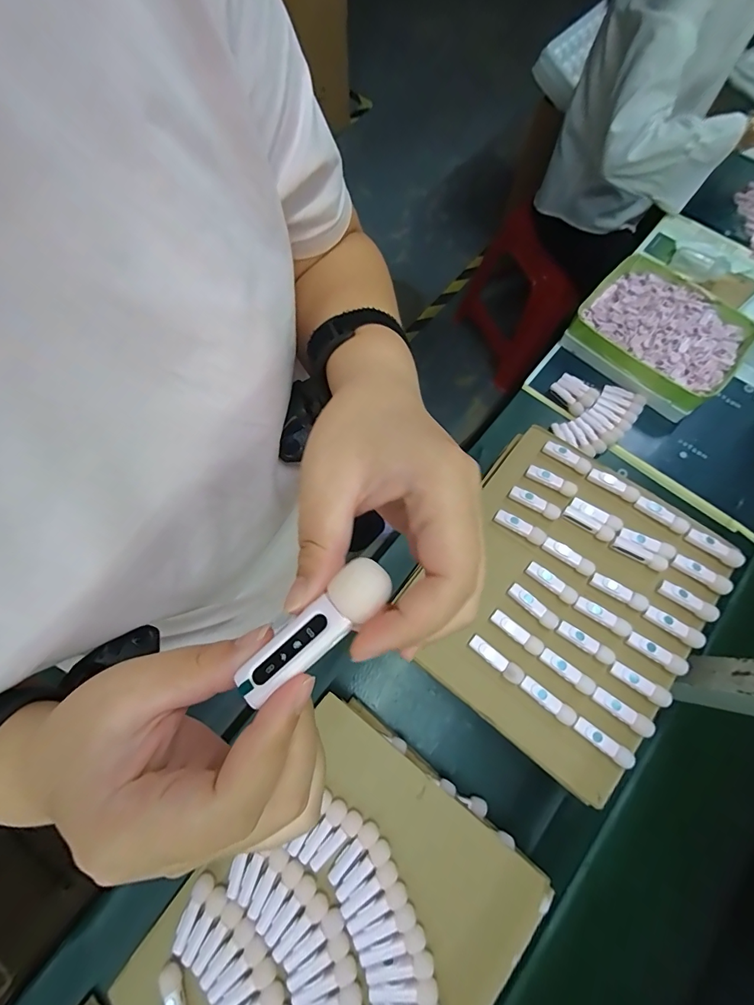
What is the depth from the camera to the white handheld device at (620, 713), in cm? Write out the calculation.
Opposite edges: (592, 692), (653, 733)
Physical span parallel to the image plane ≈ 7.8 cm
Span in pixels = √((653 − 592)² + (733 − 692)²) = 73 px
Focal length ≈ 430 px
Depth = focal length × physical span ÷ span in pixels = 430 × 7.8 ÷ 73 = 45.9 cm
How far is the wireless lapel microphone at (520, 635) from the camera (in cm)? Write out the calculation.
Opposite edges: (492, 614), (542, 652)
Physical span parallel to the image plane ≈ 7.2 cm
Span in pixels = √((542 − 492)² + (652 − 614)²) = 63 px
Depth = focal length × physical span ÷ span in pixels = 430 × 7.2 ÷ 63 = 49.1 cm
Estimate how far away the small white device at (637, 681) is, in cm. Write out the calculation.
Opposite edges: (611, 665), (670, 703)
Physical span parallel to the image plane ≈ 7.6 cm
Span in pixels = √((670 − 611)² + (703 − 665)²) = 70 px
Depth = focal length × physical span ÷ span in pixels = 430 × 7.6 ÷ 70 = 46.7 cm
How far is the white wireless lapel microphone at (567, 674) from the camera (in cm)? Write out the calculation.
Opposite edges: (541, 652), (594, 692)
Physical span parallel to the image plane ≈ 7.3 cm
Span in pixels = √((594 − 541)² + (692 − 652)²) = 66 px
Depth = focal length × physical span ÷ span in pixels = 430 × 7.3 ÷ 66 = 47.6 cm
